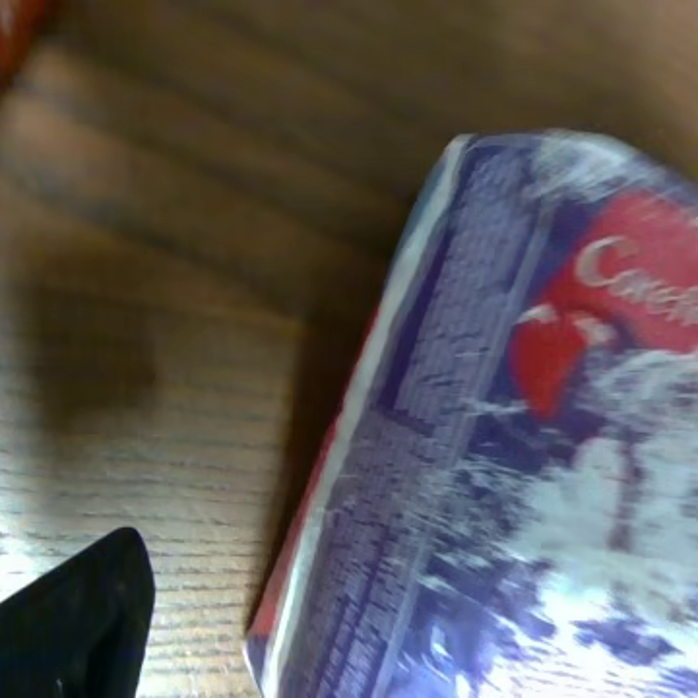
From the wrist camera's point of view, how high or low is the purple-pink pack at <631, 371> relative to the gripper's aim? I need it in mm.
Up: 24 mm.
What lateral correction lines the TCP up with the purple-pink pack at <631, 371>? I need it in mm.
Right: 36 mm.
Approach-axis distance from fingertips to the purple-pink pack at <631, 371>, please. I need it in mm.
22 mm.
